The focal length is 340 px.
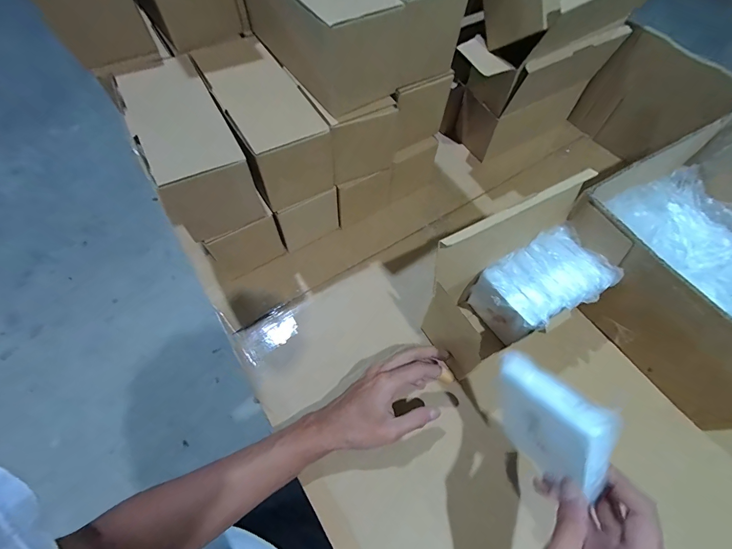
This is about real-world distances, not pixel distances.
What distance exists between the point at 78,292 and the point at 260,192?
141.9cm

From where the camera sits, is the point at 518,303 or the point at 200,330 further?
the point at 200,330

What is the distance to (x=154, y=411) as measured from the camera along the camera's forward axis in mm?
1183

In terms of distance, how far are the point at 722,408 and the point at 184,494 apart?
59.8 centimetres

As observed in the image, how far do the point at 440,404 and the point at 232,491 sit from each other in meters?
0.25

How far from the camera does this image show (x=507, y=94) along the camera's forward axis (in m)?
0.52

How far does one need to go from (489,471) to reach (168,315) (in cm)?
134.7

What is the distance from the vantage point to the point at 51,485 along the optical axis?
1.08 metres

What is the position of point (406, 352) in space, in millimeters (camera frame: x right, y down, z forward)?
(51, 95, 413)

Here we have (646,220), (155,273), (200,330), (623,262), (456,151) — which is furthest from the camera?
(155,273)

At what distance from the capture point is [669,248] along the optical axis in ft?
1.41

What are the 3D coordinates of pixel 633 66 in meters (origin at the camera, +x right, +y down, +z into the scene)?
(0.447, -0.347, 0.561)

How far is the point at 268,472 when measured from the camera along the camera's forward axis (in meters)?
0.35

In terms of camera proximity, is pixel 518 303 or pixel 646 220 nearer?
pixel 518 303

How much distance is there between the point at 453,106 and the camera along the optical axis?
634mm

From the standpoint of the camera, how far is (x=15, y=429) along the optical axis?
1.14 m

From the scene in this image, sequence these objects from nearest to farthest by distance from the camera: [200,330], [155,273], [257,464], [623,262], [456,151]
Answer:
[257,464], [623,262], [456,151], [200,330], [155,273]

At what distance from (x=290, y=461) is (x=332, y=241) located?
1.074 feet

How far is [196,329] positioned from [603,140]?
4.546ft

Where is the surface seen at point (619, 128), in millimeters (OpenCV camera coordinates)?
(478, -275, 632)

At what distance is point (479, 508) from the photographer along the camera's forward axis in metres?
0.38

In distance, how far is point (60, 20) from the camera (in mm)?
419

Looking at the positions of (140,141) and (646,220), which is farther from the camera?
(646,220)
